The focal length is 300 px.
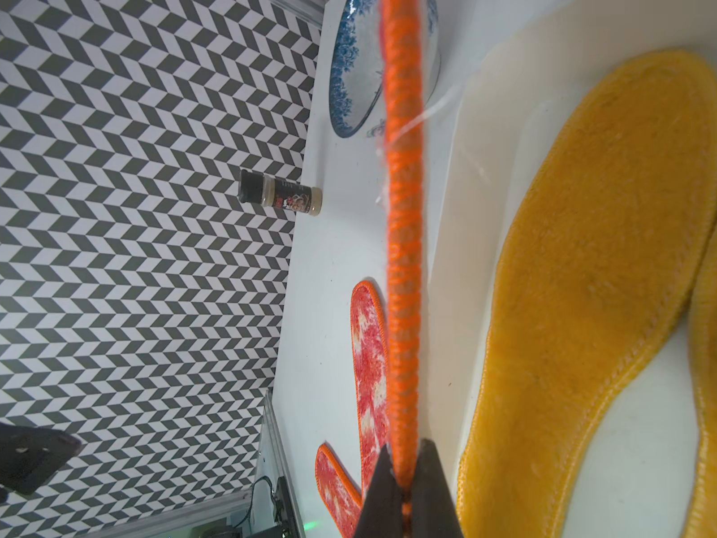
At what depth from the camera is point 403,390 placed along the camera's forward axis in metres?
0.071

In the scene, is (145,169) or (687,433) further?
(145,169)

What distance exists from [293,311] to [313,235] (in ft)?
0.476

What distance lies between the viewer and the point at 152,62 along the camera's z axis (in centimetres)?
47.4

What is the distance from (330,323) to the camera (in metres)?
0.385

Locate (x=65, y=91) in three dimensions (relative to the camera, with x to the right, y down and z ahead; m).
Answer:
(-0.387, -0.219, 0.449)

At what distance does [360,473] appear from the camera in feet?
0.244

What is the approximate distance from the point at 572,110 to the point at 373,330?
20.2 centimetres

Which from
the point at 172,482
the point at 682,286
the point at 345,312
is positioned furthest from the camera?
the point at 172,482

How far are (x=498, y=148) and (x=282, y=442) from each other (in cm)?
57.5

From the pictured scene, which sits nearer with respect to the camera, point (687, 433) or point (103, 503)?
point (687, 433)

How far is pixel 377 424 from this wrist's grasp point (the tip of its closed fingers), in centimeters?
17.3

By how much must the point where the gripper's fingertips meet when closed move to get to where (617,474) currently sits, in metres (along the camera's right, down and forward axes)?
(0.095, 0.024, 0.017)

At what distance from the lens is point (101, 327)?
1.786 feet

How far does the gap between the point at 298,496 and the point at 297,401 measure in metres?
0.131

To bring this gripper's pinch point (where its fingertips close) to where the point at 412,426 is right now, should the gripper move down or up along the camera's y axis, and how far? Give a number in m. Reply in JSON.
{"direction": "up", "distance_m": 0.019}

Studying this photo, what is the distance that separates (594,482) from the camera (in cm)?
11.6

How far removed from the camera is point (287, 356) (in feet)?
1.820

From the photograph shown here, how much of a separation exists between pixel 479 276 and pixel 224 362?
631 millimetres

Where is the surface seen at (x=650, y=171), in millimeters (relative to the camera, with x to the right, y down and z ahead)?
(106, -33, 100)

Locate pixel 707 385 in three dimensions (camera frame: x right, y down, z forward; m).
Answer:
(0.109, 0.034, 0.082)

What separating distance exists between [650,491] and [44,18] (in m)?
0.695

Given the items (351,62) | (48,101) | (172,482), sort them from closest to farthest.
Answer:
(351,62) → (48,101) → (172,482)

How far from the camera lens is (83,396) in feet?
1.846

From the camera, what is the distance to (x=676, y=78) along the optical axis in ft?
0.316

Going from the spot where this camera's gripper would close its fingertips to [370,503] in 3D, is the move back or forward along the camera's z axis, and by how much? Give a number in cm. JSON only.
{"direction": "back", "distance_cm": 2.7}
